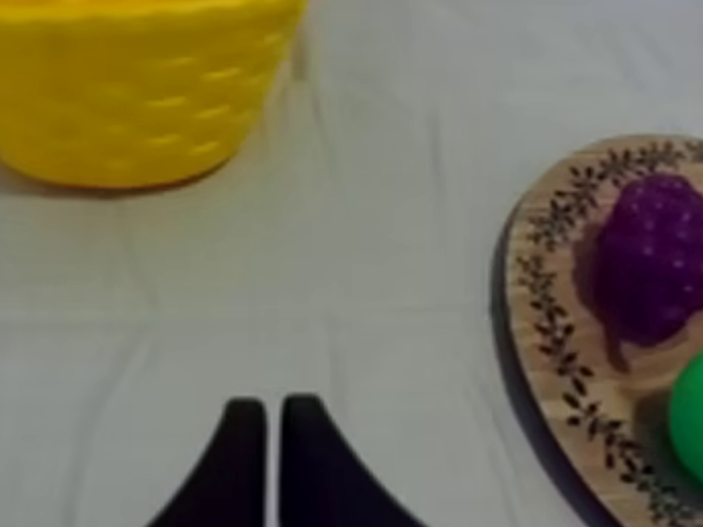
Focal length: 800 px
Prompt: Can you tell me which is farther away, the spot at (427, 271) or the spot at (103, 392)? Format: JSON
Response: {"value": "spot at (427, 271)"}

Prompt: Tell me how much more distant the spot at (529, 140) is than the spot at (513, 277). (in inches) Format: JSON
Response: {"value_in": 4.0}

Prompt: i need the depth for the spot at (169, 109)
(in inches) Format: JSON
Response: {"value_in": 14.0}

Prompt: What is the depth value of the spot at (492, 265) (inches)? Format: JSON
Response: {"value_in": 15.9}

